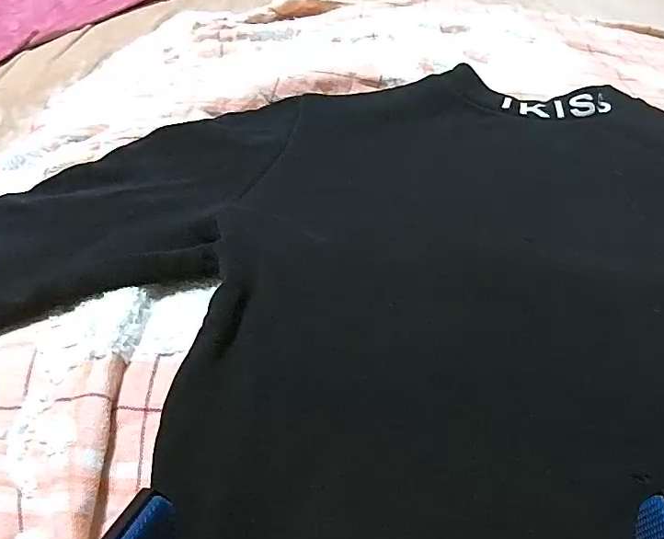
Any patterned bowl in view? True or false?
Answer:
false
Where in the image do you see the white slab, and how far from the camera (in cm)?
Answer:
no white slab in view
In terms of distance to the camera, which is greater: the black sweater at (497,347) or the point at (245,108)?
Answer:
the point at (245,108)
